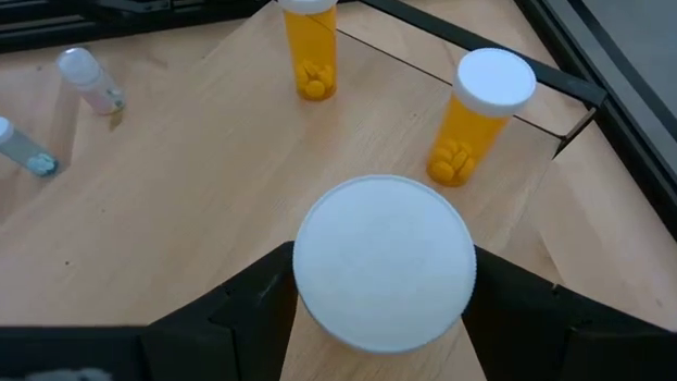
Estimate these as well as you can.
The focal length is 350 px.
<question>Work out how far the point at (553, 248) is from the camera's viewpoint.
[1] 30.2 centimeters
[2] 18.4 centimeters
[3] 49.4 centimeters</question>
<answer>1</answer>
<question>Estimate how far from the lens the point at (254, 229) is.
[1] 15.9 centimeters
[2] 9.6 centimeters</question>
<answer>1</answer>
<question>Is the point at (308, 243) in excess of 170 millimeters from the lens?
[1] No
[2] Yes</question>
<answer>1</answer>
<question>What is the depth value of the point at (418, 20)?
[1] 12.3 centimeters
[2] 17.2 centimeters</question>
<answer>2</answer>
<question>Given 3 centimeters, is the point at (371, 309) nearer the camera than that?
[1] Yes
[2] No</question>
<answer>2</answer>
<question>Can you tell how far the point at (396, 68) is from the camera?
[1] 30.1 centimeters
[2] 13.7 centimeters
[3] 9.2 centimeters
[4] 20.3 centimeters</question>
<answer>4</answer>
